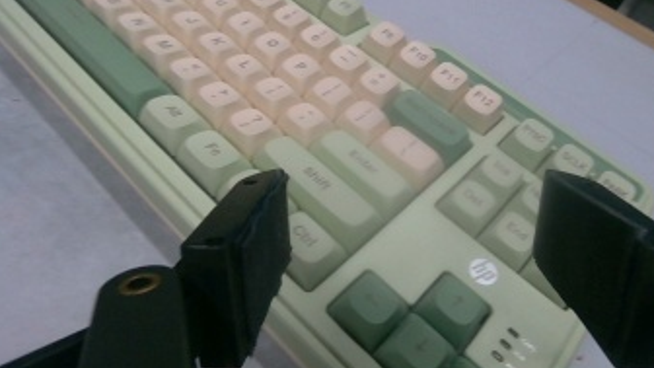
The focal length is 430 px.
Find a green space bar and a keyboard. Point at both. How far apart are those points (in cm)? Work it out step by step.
Green space bar: pixel (74, 26), depth ≈ 17.2 cm
Keyboard: pixel (228, 73), depth ≈ 17.5 cm
Offset in the image plane ≈ 6.5 cm
Depth offset = 17.5 − 17.2 = 0.3 cm
Distance = √(offset in the image plane² + depth offset²) = √(6.5² + 0.3²) = 6.5 cm
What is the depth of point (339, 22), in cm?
20.9
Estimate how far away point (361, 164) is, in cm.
15.7
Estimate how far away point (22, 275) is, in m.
0.14
